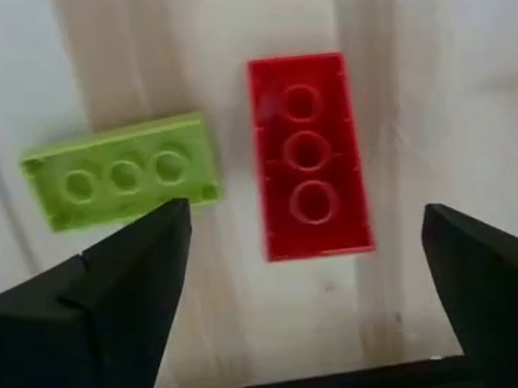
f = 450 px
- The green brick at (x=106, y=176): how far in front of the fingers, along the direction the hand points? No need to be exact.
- Something like 5 cm.
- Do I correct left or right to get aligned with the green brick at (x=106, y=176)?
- Looks like left.
